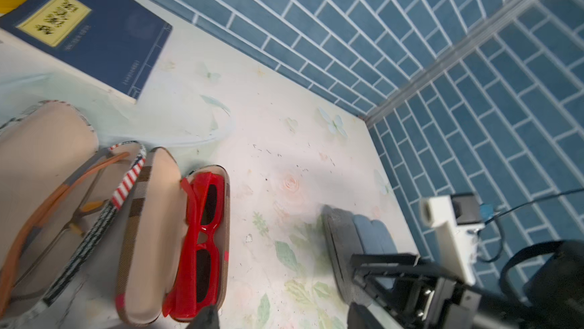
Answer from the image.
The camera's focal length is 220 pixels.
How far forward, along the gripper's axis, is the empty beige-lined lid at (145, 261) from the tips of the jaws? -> approx. 3.3 inches
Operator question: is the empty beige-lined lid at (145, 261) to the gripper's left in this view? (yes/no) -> yes
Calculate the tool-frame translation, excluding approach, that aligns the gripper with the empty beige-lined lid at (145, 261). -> left by 4.7 inches and down by 2.4 inches
